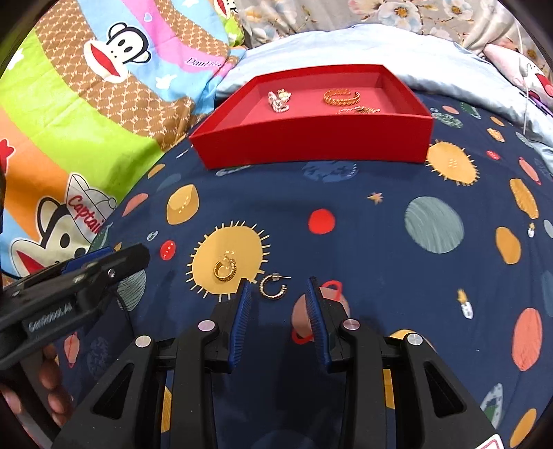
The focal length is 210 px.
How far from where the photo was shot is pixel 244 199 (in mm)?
192

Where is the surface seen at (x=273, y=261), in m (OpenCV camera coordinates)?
(-0.003, 0.021, 0.149)

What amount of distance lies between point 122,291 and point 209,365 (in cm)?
17.1

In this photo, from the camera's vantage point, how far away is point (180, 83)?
0.377 metres

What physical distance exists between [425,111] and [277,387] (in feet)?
0.783

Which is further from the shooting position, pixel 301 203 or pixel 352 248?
pixel 301 203

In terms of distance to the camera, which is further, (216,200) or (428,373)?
(216,200)

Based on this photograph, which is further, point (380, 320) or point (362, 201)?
point (362, 201)

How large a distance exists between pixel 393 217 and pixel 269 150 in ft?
0.424

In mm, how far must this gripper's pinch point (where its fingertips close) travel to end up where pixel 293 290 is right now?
10

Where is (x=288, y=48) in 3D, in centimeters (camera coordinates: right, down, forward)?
(3.6, -65.4, 55.3)

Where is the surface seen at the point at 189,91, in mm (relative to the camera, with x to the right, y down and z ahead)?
(-187, -299, 353)

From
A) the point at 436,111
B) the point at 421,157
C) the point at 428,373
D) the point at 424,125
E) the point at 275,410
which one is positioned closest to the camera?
the point at 428,373

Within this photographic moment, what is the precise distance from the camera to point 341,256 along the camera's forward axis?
137 millimetres

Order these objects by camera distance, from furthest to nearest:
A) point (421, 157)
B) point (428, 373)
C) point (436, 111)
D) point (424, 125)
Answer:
1. point (436, 111)
2. point (421, 157)
3. point (424, 125)
4. point (428, 373)

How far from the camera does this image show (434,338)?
0.088 m

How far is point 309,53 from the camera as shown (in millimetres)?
422

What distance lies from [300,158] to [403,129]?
0.334 ft

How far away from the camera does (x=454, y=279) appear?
10.3cm

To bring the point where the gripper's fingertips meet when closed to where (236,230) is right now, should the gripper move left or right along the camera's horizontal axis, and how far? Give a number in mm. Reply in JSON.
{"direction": "left", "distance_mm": 35}

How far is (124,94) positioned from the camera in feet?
0.963

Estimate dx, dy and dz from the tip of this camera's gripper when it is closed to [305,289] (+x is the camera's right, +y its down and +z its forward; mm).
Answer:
(16, -1, 2)

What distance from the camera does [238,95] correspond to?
28.2 cm

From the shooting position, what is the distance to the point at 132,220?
22.6 cm

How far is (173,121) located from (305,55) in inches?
14.36

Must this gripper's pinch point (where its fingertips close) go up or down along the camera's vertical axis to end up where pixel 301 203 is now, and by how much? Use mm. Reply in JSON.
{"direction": "up", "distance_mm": 60}

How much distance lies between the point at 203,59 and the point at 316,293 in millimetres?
677
